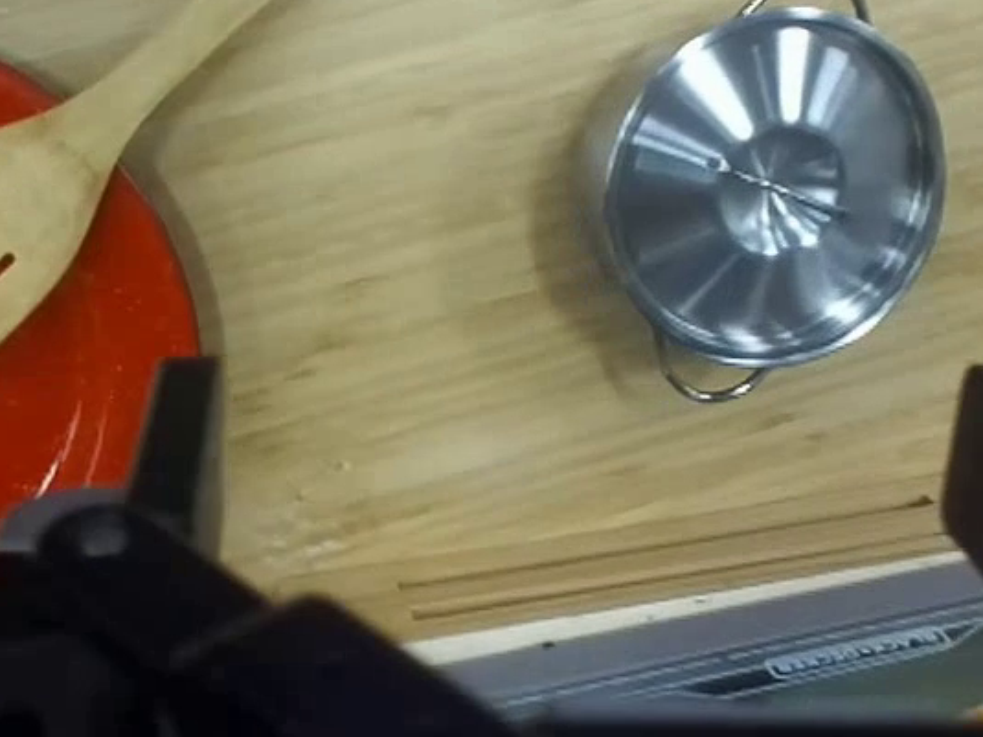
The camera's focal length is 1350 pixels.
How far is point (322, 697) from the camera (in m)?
0.09
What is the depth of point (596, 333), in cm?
51.5
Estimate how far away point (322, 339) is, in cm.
50.0
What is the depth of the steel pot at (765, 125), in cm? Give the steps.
Actual size ≈ 12.3 cm
Edge pixels: (608, 272), (930, 95)
Apparent size = √((930 - 608)² + (272 - 95)²) = 367 px
Distance = focal length · actual size / apparent size = 1350 · 12.3 / 367 = 45.2 cm
